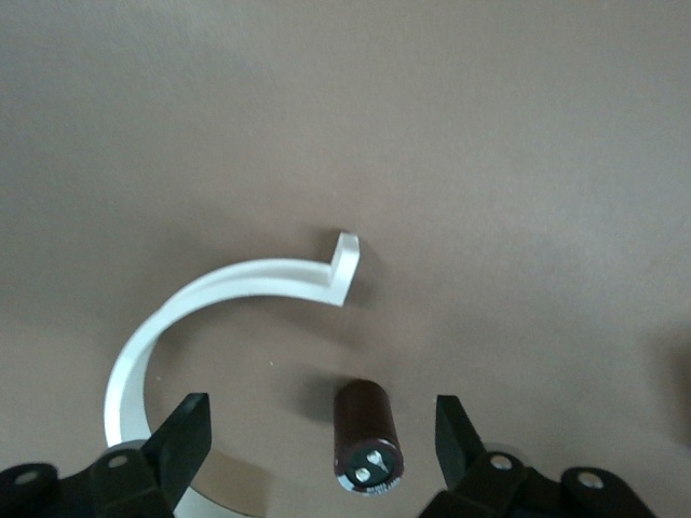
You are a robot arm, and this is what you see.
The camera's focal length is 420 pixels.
Prompt: Measure how far the spot at pixel (322, 249) and the capacitor at (367, 440) are from each other. Answer in millimetres. Number only.
Response: 85

Prompt: How far is the spot at pixel (315, 29) from where the picture was taken in millimetres? Number only.
Response: 168

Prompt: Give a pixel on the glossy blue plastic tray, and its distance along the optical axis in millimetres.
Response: No glossy blue plastic tray in view.

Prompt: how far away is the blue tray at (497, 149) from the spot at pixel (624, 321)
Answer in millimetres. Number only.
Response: Blue tray not found.

Prompt: Based on this photo, what's the distance between the spot at pixel (598, 432) and the white curved clip at (221, 297) in millimetres? Number only.
Response: 210

